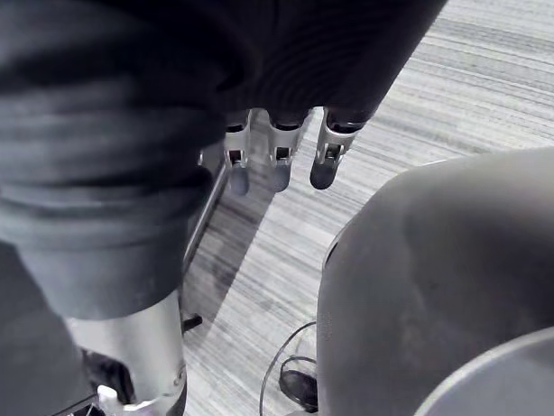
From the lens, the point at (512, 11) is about 53.2 cm away.
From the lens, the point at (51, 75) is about 3.4 cm away.
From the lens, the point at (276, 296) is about 65.9 cm away.
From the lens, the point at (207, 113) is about 4.9 cm away.
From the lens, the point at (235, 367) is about 68.1 cm away.
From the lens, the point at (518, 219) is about 9.8 cm away.
